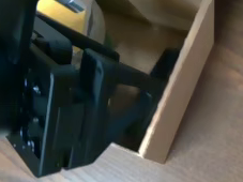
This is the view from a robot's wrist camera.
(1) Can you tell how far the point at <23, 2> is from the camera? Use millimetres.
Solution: ~179 millimetres
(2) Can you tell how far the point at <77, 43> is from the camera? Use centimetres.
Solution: ~24.9 centimetres
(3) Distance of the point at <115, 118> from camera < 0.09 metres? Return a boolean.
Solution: false
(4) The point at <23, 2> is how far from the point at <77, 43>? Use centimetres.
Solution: ~7.3 centimetres
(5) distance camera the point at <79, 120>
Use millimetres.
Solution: ~187 millimetres
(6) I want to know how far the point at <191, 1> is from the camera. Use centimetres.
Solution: ~28.6 centimetres
